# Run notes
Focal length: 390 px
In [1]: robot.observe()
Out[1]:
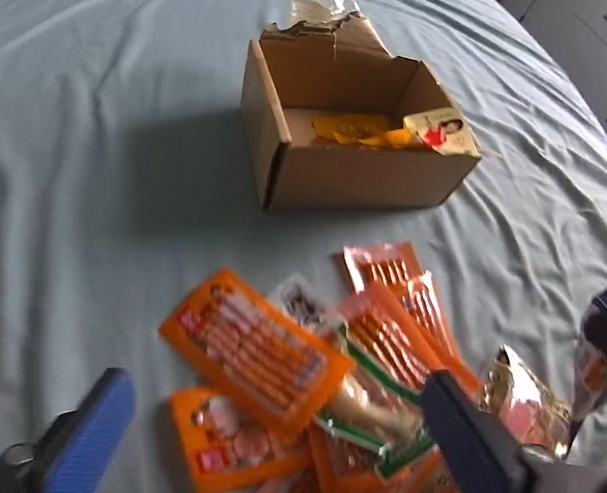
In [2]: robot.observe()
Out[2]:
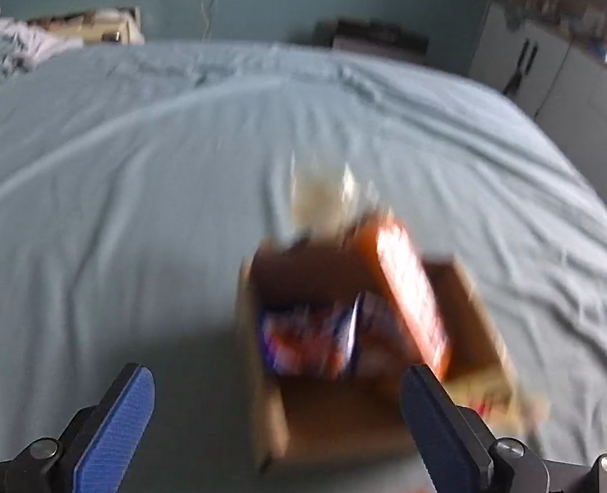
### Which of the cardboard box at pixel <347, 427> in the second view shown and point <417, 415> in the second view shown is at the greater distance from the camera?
The cardboard box at pixel <347, 427> in the second view shown

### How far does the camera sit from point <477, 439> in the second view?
Around 7.4 cm

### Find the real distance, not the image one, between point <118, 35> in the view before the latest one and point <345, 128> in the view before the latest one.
Around 30.2 cm

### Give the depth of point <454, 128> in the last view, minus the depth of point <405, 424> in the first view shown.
45.8 cm

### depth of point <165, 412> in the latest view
Around 25.0 cm

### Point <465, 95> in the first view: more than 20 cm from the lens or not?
Yes

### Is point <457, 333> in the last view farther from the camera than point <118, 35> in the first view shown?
No

